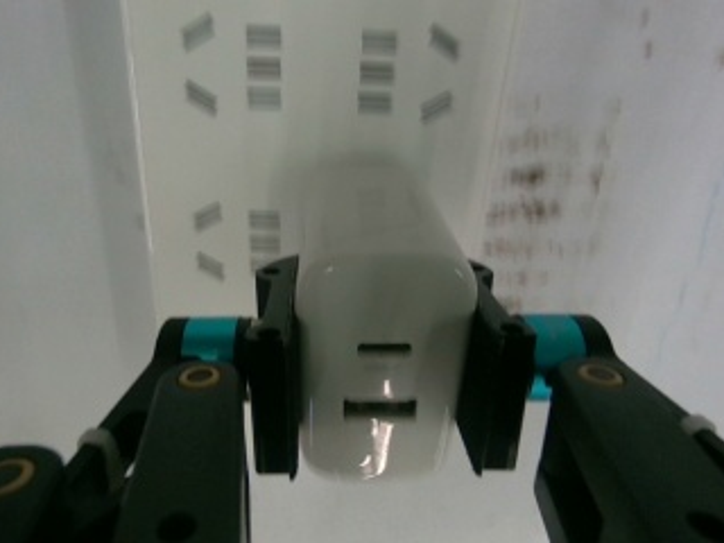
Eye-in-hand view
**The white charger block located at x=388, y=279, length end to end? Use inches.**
Maybe 2.7 inches.

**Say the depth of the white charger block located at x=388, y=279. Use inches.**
Looks like 3.1 inches.

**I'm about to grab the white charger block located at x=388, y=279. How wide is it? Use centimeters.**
Best guess: 2.9 centimeters.

